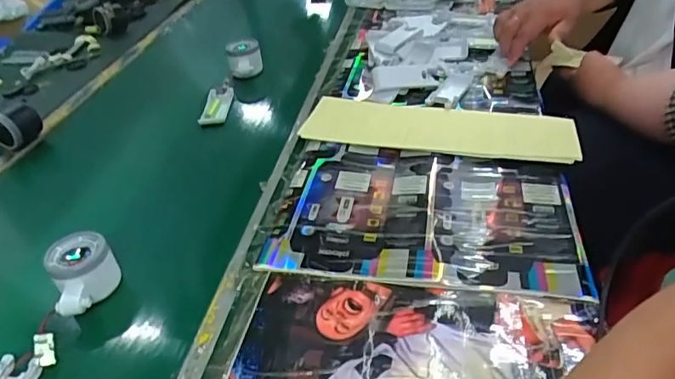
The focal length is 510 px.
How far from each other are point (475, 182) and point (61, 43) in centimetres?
99.8

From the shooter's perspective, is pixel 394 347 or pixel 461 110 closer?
pixel 394 347

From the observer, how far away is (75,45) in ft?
3.695

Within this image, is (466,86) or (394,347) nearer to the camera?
(394,347)

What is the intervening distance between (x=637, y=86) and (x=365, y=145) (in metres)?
0.377

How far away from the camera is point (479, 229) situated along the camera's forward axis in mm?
535

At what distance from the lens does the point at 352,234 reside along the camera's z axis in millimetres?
541

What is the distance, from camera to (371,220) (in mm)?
558

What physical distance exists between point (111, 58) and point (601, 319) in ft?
3.329

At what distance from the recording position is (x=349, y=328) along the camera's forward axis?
0.449 metres

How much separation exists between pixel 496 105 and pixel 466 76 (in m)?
0.094

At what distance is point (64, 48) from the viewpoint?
113.3 cm

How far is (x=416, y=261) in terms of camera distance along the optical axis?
49.7cm

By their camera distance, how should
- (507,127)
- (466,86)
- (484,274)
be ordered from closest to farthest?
1. (484,274)
2. (507,127)
3. (466,86)

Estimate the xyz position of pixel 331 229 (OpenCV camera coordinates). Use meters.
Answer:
(-0.007, 0.044, 0.550)

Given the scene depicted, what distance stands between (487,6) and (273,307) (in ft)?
2.659

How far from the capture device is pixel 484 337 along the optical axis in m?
0.426

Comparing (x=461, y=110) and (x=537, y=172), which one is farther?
(x=461, y=110)

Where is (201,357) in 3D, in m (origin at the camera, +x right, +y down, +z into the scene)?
(-0.118, 0.146, 0.440)

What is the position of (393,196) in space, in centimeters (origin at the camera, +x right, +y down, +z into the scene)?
(6.4, 0.8, 58.6)

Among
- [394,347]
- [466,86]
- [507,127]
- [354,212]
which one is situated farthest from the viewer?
[466,86]

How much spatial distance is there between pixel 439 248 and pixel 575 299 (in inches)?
5.09

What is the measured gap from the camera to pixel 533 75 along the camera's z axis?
789 millimetres
